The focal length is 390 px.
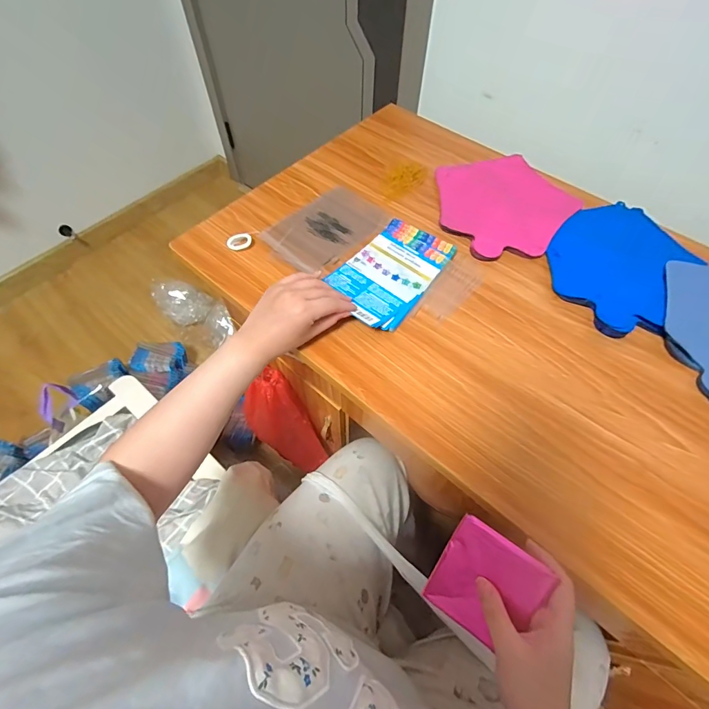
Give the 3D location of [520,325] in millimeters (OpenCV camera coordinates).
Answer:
(229, -40, 537)

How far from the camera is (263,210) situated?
0.66m

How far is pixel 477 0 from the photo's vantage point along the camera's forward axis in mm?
921

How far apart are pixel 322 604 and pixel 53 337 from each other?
1.58m

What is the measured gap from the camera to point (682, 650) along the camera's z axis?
0.35 meters

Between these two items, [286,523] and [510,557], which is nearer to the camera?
[510,557]

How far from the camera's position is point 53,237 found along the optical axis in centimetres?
160.3

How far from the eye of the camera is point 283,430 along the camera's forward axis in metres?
0.86

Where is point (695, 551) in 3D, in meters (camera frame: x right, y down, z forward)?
(0.346, 0.200, 0.394)

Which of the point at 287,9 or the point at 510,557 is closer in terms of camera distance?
the point at 510,557

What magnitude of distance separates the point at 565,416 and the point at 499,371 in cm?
9.0

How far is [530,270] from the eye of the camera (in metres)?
0.58

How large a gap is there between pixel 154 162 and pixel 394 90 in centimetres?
133.2

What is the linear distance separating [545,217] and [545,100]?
74.8 cm

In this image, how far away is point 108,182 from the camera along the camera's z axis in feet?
5.62

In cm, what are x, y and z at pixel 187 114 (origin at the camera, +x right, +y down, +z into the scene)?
(-77.9, -112.0, 181.1)

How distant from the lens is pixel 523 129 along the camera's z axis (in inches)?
46.86

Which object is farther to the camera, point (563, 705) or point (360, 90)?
point (360, 90)

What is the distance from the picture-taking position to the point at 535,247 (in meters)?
0.60

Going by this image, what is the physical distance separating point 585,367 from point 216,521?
62.7 centimetres

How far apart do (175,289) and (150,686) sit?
137.5 centimetres

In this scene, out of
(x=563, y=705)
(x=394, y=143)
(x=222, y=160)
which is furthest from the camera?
(x=222, y=160)

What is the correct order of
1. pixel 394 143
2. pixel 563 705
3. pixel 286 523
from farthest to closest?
pixel 394 143
pixel 286 523
pixel 563 705
